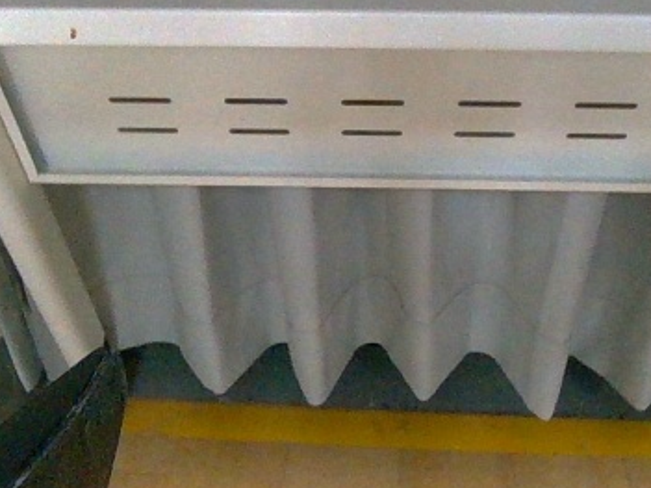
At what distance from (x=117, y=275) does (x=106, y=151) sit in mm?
195

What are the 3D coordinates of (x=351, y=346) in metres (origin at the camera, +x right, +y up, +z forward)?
(0.028, -0.106, 0.785)

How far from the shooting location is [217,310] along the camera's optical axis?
0.737m

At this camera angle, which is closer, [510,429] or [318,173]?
[318,173]

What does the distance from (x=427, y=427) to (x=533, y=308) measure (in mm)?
199

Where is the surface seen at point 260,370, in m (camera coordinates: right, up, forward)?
(-0.072, -0.140, 0.840)

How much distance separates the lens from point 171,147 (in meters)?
0.595

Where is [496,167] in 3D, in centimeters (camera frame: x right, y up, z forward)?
(13.6, 6.1, 58.6)

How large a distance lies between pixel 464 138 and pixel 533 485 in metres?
0.401

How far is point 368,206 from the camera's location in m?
0.708

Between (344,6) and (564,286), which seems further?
(564,286)

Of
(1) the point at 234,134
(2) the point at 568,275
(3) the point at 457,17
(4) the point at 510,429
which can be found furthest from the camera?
(4) the point at 510,429

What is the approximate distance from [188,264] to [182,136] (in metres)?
0.161

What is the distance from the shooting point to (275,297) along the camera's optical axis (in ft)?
2.535

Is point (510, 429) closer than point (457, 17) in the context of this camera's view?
No

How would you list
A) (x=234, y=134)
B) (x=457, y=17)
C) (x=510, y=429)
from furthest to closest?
(x=510, y=429) > (x=234, y=134) > (x=457, y=17)

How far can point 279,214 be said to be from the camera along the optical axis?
0.678m

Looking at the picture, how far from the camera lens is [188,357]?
30.40 inches

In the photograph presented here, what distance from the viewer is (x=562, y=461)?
31.42 inches

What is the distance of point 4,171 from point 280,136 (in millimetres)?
211

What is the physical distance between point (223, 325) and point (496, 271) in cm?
27.6

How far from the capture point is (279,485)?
0.778 m

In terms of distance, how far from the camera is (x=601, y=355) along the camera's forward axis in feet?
2.592
